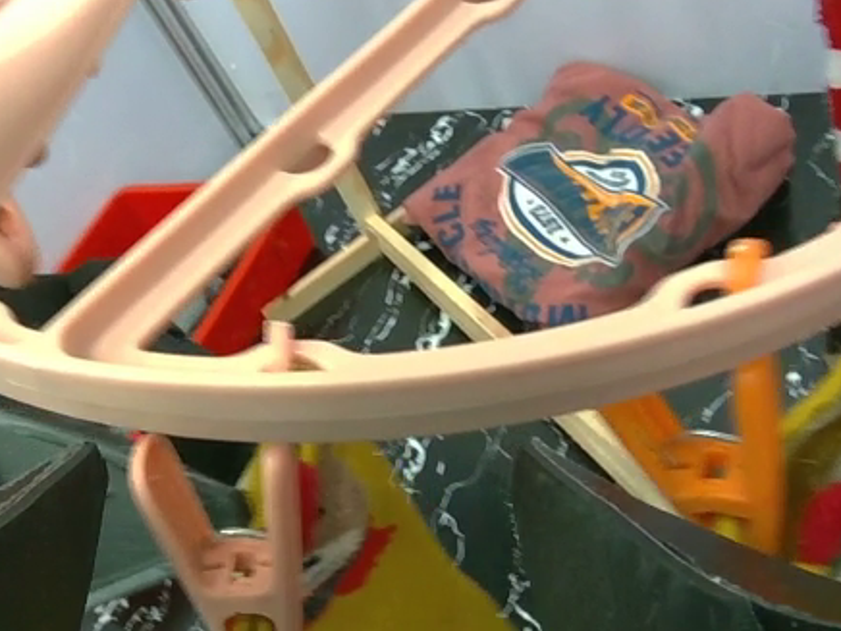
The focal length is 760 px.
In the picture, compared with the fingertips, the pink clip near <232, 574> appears lower.
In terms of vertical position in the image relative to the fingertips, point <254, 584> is further down.
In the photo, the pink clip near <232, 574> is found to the left of the gripper.
